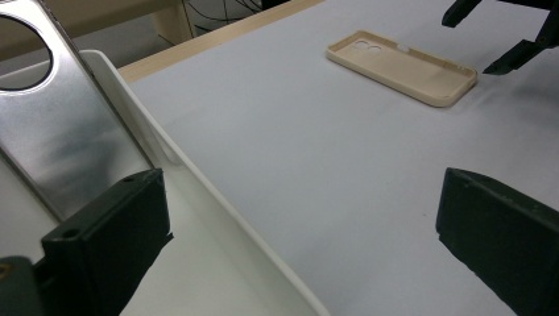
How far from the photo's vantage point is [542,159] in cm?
24.9

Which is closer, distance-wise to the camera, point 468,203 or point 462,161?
point 468,203

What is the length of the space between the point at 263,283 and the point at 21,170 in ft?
0.618

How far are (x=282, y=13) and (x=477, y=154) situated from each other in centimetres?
42.8

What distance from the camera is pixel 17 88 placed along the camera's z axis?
0.203 meters

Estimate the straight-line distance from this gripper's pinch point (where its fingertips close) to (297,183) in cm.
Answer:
13.4

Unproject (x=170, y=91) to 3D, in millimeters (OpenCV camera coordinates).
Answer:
(-134, -83, 353)

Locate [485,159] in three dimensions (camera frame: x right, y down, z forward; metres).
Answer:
(0.184, 0.001, 0.253)

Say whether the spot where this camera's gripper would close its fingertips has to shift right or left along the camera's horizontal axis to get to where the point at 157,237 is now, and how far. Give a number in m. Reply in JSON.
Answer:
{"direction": "left", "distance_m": 0.045}

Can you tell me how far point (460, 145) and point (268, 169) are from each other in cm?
18.1

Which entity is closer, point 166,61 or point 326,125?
point 326,125

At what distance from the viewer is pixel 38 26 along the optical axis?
20.8cm

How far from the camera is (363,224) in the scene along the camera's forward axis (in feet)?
0.709

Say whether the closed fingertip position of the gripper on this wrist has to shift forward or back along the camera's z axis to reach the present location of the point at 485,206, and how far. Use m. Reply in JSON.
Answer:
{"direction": "back", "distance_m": 0.042}

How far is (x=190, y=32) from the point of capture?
167.4 cm

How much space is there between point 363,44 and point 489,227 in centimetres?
38.2

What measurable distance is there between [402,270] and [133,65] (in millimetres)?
461

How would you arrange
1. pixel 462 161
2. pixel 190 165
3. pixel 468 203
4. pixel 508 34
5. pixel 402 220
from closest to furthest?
pixel 468 203 → pixel 190 165 → pixel 402 220 → pixel 462 161 → pixel 508 34

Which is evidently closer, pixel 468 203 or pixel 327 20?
pixel 468 203

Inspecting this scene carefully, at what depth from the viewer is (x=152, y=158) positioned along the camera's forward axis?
0.252 m

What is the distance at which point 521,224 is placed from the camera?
0.208ft

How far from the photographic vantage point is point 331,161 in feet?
0.859

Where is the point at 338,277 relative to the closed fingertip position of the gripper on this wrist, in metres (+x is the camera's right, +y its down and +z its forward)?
(0.030, 0.072, 0.077)

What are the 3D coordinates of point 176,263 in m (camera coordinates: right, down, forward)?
(-0.074, 0.076, 0.203)

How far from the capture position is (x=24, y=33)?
1.230 meters

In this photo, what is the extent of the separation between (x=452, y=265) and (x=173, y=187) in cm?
22.0

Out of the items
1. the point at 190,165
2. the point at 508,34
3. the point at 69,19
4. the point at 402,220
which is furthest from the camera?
the point at 69,19
